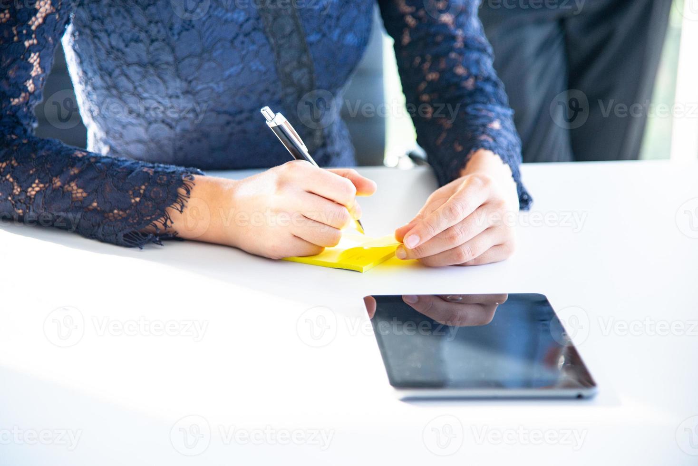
Can you tell me which is farther away, the yellow sticky note or the tablet?
Answer: The yellow sticky note.
Measure the yellow sticky note for me, longest side.
Answer: 13.5 cm.
Can you estimate how far the tablet at pixel 477,346 is from the yellow sticky note at pixel 354,252?
Answer: 27.1 cm.
